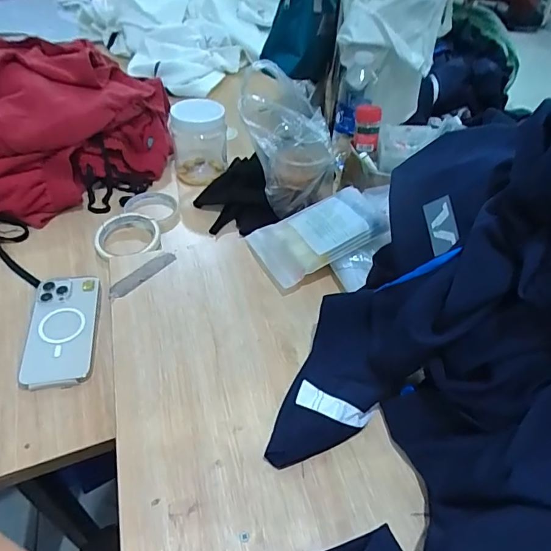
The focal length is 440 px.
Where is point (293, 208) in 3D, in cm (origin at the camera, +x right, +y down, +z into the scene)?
(2.8, -10.5, 68.7)

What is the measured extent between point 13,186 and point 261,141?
0.377 m

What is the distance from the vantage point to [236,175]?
781 millimetres

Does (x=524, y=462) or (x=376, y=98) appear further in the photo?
(x=376, y=98)

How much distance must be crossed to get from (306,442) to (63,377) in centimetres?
28.8

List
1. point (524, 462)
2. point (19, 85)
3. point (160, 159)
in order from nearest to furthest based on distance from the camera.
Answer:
point (524, 462)
point (19, 85)
point (160, 159)

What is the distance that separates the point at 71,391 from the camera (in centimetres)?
50.0

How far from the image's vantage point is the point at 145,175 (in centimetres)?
78.7

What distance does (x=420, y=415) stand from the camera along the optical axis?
42.8cm

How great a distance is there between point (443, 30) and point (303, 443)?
2.347ft

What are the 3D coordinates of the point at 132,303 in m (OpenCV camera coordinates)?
(-0.177, 0.034, 0.548)

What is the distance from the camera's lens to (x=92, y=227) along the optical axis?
2.279 feet

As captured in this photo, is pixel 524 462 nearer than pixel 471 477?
Yes

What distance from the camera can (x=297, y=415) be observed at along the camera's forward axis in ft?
1.436

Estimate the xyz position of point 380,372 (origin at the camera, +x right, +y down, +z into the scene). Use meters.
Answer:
(0.104, 0.096, 0.439)

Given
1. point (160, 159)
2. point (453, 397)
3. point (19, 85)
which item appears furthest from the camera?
point (160, 159)

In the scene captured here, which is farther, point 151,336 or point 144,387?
point 151,336

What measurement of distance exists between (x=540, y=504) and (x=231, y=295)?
370mm

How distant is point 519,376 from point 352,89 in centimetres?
60.0

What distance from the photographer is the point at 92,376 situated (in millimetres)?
513

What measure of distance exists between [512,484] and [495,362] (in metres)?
0.093

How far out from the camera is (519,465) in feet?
1.047

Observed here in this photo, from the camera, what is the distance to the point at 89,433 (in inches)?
18.38
